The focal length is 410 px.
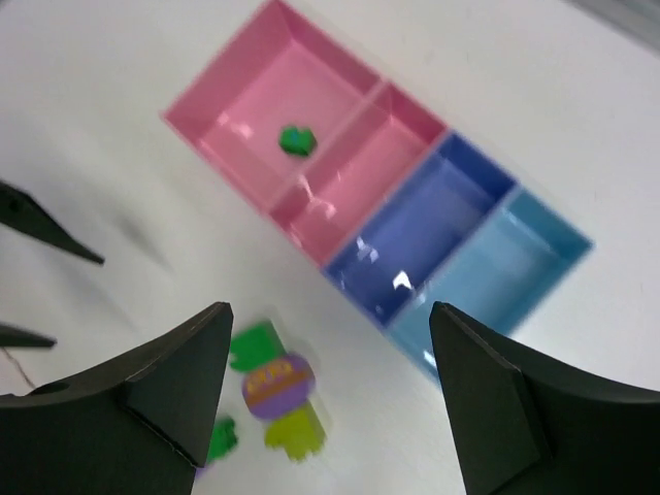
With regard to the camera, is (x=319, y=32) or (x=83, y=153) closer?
(x=319, y=32)

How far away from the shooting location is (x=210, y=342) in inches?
4.86

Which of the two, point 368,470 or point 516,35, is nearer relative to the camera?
point 368,470

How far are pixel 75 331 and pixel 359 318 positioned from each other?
1.062 feet

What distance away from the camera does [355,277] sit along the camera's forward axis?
408 millimetres

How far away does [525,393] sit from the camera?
0.076m

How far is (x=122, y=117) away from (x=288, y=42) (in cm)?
21.9

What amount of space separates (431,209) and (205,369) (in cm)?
32.5

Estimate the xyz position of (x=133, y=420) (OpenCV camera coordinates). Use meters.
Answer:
(-0.039, 0.032, 0.077)

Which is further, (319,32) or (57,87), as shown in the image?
(57,87)

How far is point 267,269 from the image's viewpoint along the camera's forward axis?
428mm

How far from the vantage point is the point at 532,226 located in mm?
376

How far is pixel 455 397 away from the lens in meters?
0.119

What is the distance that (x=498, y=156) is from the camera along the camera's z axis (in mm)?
405

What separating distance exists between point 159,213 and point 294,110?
0.191m

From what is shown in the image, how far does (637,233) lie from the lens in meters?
0.374

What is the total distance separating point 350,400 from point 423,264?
151 millimetres

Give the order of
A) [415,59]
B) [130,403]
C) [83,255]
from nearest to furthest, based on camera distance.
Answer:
[130,403] < [83,255] < [415,59]

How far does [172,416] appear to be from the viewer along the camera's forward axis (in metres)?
0.095

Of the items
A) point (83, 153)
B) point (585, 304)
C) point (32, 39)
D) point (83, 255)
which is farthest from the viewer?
point (32, 39)

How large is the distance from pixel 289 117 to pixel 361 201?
0.127 m

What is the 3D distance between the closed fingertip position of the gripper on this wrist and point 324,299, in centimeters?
26.7

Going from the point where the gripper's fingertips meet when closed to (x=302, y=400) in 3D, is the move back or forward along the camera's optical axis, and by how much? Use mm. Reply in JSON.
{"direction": "forward", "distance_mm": 226}

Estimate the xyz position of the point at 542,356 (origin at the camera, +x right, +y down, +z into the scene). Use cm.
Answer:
(4.8, 2.4, 9.4)

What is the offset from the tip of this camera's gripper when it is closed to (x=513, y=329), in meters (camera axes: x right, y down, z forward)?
(0.142, 0.039, 0.171)

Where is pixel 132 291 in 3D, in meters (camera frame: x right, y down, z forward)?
(-0.229, 0.043, 0.451)

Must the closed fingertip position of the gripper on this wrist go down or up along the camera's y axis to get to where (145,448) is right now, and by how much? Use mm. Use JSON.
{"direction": "down", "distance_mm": 18}
